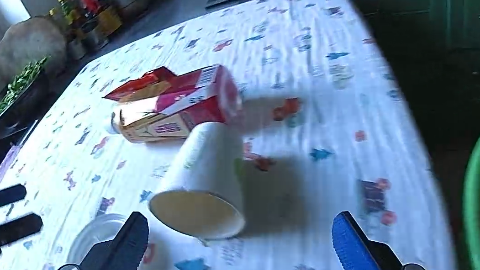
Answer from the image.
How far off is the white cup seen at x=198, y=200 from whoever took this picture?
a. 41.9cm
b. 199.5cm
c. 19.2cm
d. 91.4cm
c. 19.2cm

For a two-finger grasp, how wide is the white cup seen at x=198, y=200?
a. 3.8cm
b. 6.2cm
b. 6.2cm

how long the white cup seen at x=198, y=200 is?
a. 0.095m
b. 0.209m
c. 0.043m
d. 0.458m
a. 0.095m

